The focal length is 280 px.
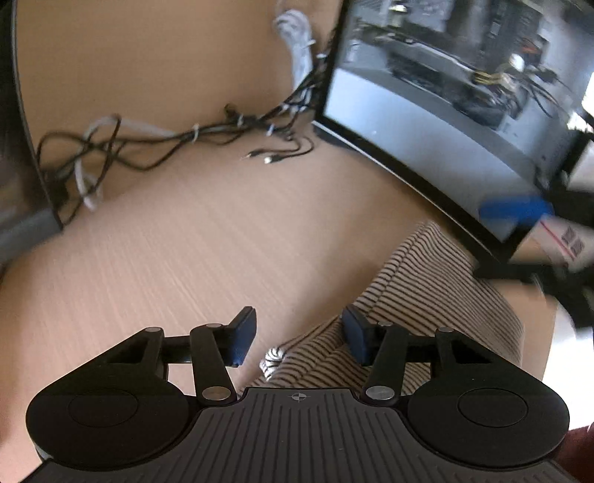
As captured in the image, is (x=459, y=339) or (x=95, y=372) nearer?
(x=95, y=372)

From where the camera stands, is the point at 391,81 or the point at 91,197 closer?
the point at 91,197

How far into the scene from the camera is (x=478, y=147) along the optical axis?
249 mm

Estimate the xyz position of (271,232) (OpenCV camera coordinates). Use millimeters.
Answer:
(-28, -11, 263)

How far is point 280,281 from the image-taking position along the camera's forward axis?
0.749 ft

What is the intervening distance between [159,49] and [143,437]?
0.361 metres

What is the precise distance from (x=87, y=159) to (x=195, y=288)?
0.742 feet

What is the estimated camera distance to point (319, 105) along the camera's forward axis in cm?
39.1

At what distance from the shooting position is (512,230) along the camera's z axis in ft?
0.807

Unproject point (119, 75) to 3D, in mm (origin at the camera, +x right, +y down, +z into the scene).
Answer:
(-209, -195, 221)

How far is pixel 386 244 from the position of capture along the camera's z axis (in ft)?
0.923

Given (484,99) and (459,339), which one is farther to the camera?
(484,99)

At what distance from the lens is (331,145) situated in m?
0.406

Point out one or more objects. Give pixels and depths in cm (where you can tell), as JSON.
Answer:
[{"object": "wooden counter", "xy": [203, 242], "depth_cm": 23.8}, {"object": "striped garment", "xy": [427, 297]}, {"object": "computer case", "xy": [438, 122], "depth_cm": 27.5}]

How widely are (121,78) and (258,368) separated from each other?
1.098 feet

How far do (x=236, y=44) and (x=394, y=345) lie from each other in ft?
1.290

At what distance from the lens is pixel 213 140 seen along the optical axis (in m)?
0.350

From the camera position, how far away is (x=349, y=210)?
1.010ft
